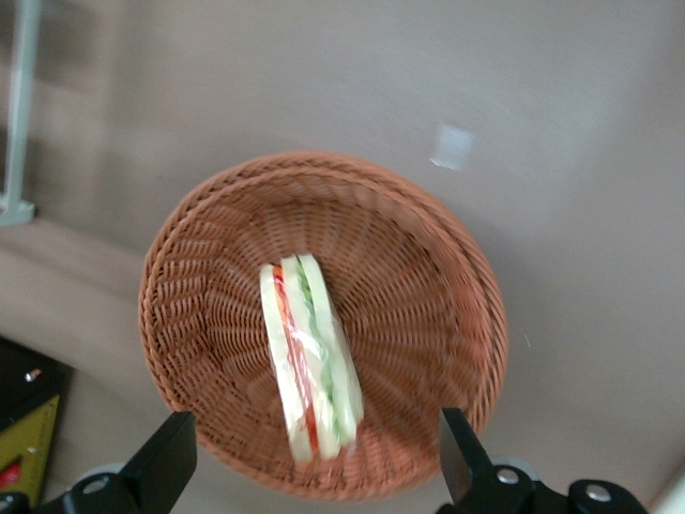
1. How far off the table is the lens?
Roughly 0.352 m.
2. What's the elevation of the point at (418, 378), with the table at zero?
Roughly 0.016 m.
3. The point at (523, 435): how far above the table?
Roughly 0.000 m.
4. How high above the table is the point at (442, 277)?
Roughly 0.018 m.
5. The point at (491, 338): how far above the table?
Roughly 0.060 m.
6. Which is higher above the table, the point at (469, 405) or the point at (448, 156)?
The point at (469, 405).
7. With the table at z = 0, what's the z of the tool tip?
Roughly 0.209 m.
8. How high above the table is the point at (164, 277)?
Roughly 0.050 m.
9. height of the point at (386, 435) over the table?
Roughly 0.024 m.
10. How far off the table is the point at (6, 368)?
Roughly 0.037 m.
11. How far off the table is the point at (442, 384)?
Roughly 0.023 m.
